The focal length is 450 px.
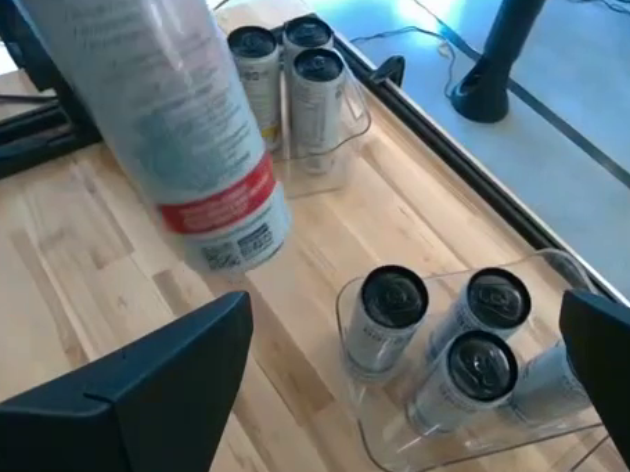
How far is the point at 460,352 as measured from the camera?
0.326m

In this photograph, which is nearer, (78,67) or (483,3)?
(78,67)

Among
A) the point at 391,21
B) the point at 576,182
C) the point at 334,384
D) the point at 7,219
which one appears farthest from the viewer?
the point at 391,21

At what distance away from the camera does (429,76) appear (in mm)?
2005

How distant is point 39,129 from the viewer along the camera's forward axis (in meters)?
0.625

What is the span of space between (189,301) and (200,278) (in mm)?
28

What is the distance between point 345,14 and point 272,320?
2124mm

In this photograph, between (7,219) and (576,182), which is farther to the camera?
(576,182)

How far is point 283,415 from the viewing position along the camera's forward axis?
17.68 inches

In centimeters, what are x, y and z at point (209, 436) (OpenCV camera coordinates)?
(-2.0, 3.8, 8.8)

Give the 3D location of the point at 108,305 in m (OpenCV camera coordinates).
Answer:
(-0.218, 0.074, 0.508)

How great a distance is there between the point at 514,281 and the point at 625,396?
297 millimetres

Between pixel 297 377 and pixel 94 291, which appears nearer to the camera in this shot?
pixel 297 377

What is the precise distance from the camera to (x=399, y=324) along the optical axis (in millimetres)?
337

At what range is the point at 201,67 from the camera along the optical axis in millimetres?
169

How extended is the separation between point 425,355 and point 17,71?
0.690m

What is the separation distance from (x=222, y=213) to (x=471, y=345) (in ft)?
0.733

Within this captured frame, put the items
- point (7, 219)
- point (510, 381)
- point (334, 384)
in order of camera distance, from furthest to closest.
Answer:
point (7, 219)
point (334, 384)
point (510, 381)

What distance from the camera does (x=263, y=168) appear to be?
211mm

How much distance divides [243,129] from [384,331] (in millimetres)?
207

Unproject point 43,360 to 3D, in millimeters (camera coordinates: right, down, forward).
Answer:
(-265, 123, 475)

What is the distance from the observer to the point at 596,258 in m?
1.517

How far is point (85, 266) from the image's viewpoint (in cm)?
53.1
